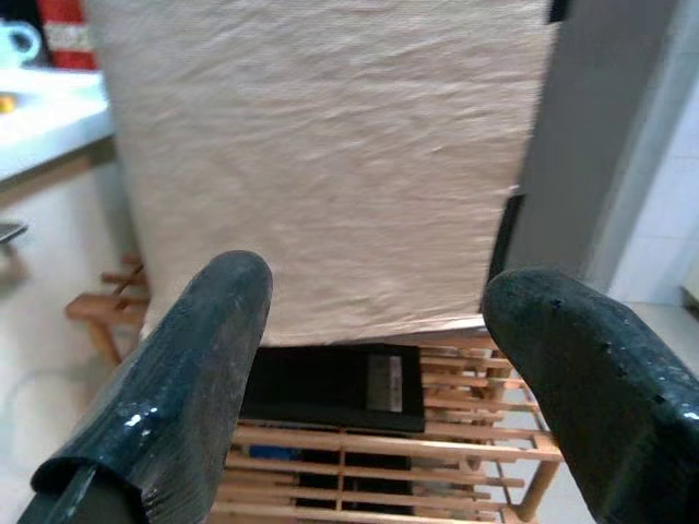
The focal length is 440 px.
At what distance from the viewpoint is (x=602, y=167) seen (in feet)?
1.16

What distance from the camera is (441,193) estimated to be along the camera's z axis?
0.37 m

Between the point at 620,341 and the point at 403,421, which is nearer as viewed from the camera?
the point at 620,341

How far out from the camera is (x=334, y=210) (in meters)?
0.38

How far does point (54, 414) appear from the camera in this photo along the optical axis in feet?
1.85

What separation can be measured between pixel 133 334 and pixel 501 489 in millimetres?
666

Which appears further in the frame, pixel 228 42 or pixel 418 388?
pixel 418 388

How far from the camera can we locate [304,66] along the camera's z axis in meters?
0.33

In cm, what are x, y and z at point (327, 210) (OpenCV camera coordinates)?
(-1.8, -3.9, 38.2)

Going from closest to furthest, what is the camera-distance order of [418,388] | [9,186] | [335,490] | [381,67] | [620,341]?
[620,341], [381,67], [9,186], [418,388], [335,490]

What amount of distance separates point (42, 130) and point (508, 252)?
0.52 m

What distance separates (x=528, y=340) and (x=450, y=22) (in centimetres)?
28.5

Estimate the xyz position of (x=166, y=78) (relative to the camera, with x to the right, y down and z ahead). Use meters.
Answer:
(-0.142, -0.138, 0.342)

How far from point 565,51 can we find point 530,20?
0.114 ft

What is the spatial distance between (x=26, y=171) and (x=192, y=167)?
25.4 cm

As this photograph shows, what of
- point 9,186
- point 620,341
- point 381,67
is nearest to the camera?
point 620,341

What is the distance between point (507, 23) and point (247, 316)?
30.8cm

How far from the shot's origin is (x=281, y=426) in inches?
21.41

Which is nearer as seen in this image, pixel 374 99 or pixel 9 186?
pixel 374 99

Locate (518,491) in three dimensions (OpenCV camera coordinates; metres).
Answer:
(0.284, 0.396, 0.724)

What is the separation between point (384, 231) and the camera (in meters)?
0.39

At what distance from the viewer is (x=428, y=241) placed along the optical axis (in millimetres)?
389

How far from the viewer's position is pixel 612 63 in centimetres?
31.4
